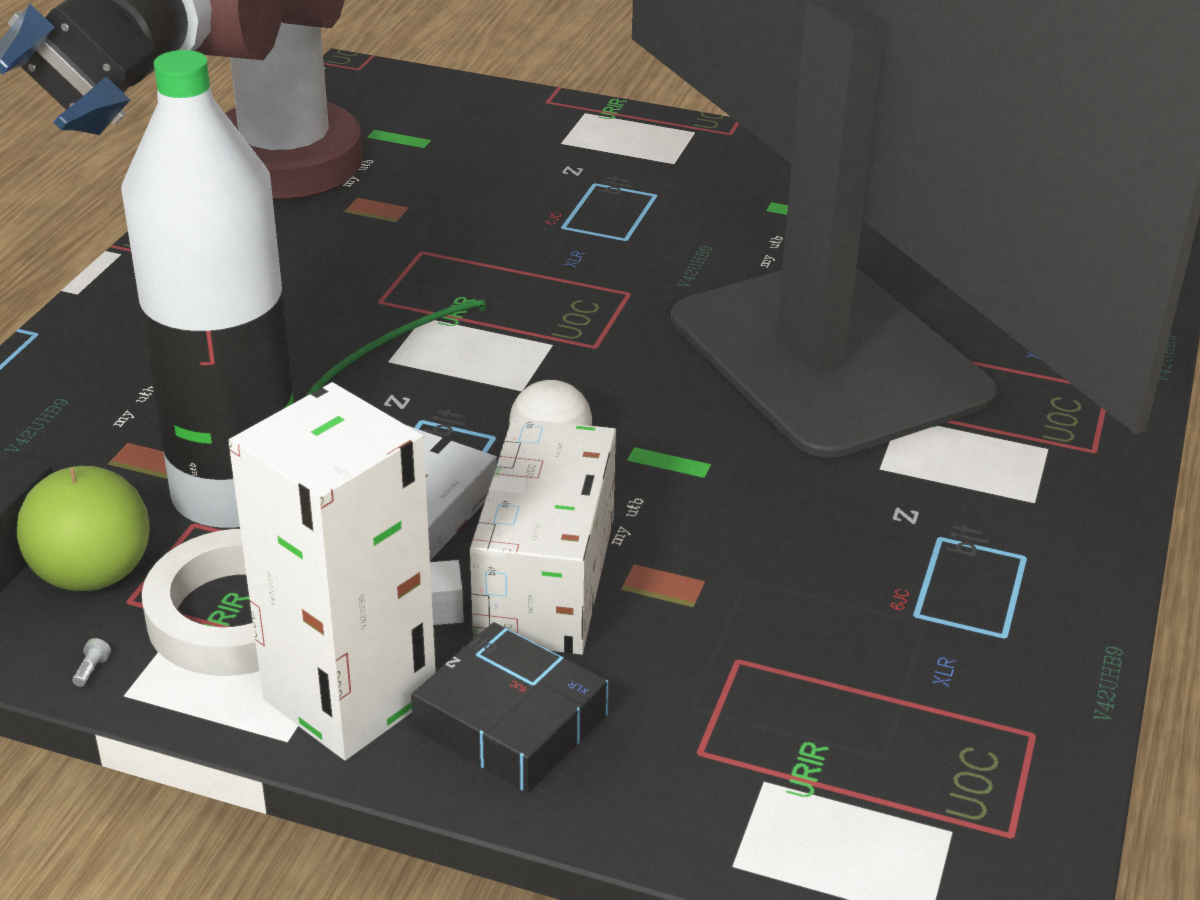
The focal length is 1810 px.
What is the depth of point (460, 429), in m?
1.283
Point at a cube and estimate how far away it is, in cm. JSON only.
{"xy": [446, 592], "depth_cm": 110.5}
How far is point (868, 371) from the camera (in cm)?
133.2
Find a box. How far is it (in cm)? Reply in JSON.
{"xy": [544, 533], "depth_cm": 107.4}
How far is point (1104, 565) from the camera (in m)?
1.177
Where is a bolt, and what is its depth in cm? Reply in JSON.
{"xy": [93, 657], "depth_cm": 107.6}
